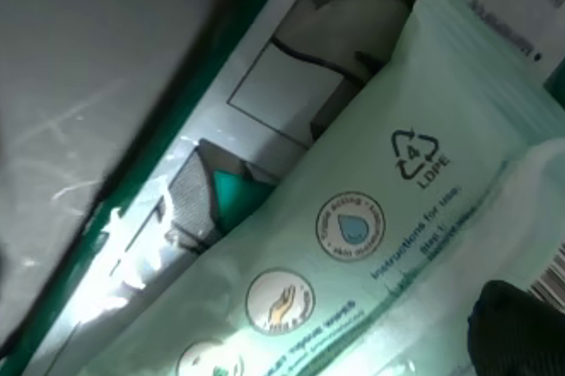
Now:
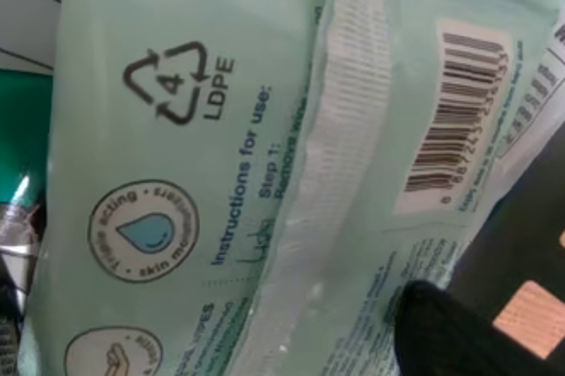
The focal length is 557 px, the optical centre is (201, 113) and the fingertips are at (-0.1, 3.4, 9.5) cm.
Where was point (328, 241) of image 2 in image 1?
[447, 305]
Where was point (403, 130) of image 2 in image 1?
[521, 266]
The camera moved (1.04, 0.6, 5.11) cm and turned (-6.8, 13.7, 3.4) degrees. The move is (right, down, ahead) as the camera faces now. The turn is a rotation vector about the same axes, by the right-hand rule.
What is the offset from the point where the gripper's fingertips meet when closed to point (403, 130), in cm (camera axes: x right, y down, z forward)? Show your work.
In image 1: (521, 266)
Lens distortion: too large to triangulate
Estimated depth ≈ 7.8 cm
Right of the camera = (x − centre x) × depth / focal length = (403 − 201) × 7.8 / 557 = 2.8 cm
Down from the camera = (y − centre y) × depth / focal length = (130 − 113) × 7.8 / 557 = 0.2 cm
From the fingertips = (right, down, depth) − fingertips = (2.8, 0.2, 7.8) − (-0.1, 3.4, 9.5) = (2.9, -3.2, -1.7) cm
Between the fingers? no
